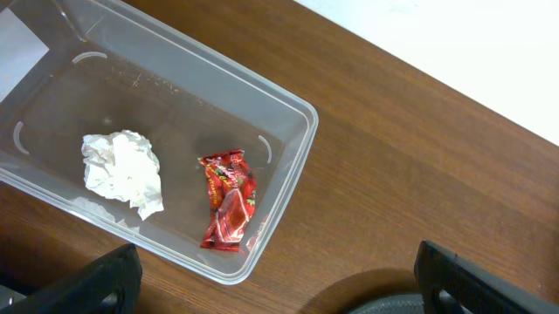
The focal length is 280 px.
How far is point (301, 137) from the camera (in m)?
0.289
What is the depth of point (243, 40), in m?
0.408
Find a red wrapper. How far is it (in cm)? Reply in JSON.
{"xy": [231, 181], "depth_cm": 32.1}
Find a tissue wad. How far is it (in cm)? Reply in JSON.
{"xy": [120, 161], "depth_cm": 28.3}
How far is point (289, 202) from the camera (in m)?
0.360
